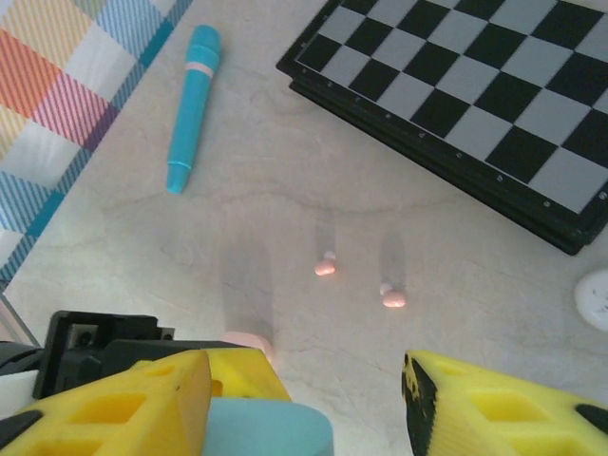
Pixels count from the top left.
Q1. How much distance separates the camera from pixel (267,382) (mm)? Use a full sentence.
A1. The camera is separated from pixel (267,382) by 138 mm.

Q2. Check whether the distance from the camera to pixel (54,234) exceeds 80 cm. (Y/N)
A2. N

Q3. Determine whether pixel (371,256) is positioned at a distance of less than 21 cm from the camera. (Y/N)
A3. N

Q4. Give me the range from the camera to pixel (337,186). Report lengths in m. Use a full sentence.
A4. From the viewpoint of this photo, pixel (337,186) is 0.409 m away.

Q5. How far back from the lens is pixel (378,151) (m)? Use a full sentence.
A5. Pixel (378,151) sits 0.402 m from the camera.

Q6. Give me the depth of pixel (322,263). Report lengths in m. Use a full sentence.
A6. Along the camera's viewing axis, pixel (322,263) is 0.378 m out.

